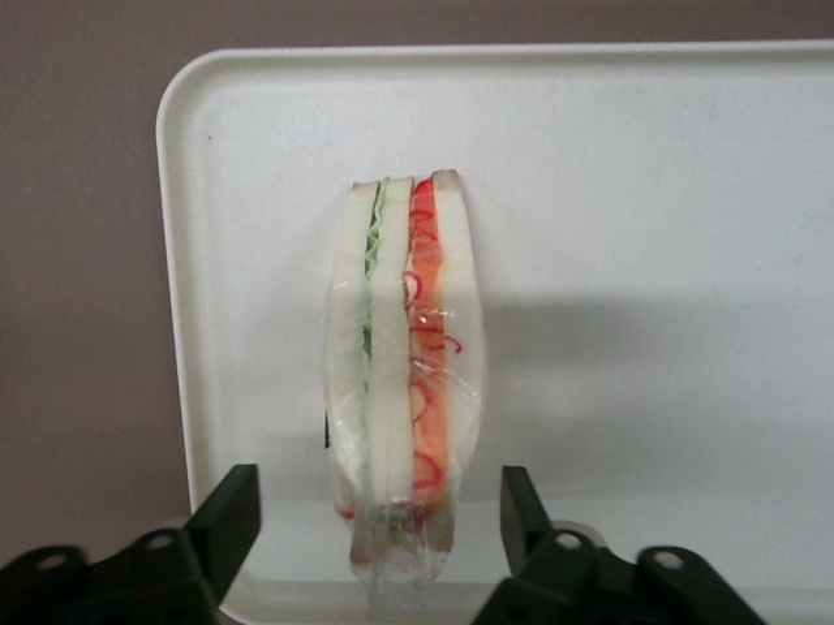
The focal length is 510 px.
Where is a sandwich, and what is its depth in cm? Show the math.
Pixel: (404, 378)
Opposite edges: (325, 387), (485, 387)
Span in pixels = 485 − 325 = 160 px
Real span ≈ 5.2 cm
Depth = focal length × real span ÷ span in pixels = 510 × 5.2 ÷ 160 = 16.6 cm
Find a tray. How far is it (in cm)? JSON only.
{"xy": [653, 194], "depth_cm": 21.7}
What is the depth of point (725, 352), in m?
0.23
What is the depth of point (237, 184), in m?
0.22
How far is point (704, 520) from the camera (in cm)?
24.5
